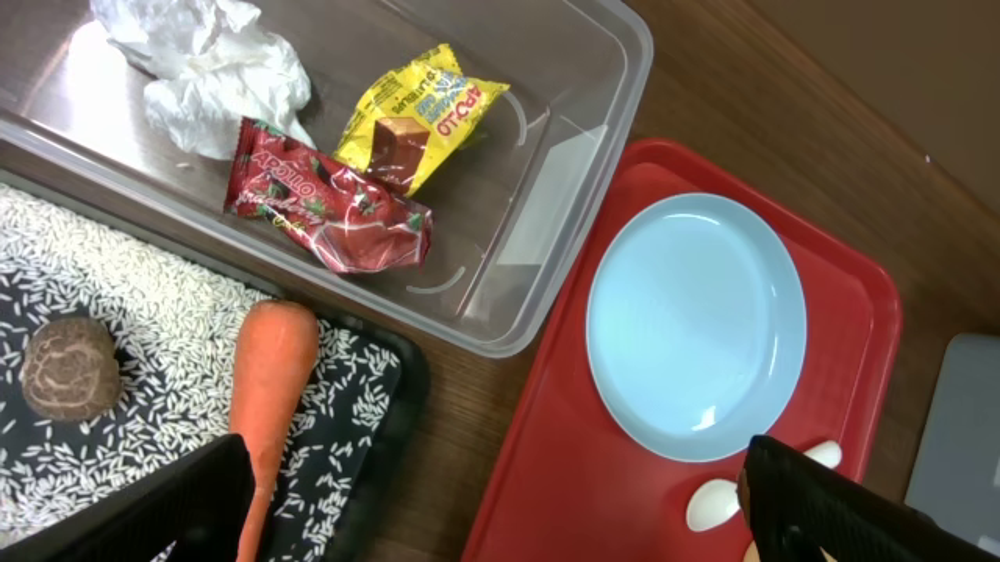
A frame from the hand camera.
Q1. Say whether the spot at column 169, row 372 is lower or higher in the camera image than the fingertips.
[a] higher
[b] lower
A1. a

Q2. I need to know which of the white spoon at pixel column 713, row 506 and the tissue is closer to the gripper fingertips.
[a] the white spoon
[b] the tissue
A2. b

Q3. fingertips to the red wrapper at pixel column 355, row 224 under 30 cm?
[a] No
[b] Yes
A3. b

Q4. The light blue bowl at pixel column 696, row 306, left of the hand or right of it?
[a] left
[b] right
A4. b

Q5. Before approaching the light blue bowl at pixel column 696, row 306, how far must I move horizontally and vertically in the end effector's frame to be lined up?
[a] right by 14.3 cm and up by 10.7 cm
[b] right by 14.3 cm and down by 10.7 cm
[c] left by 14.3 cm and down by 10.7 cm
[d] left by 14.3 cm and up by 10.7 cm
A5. b

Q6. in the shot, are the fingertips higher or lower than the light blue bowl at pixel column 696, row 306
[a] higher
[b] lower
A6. b

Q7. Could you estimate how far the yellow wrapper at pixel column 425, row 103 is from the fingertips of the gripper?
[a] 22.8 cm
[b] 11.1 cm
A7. a

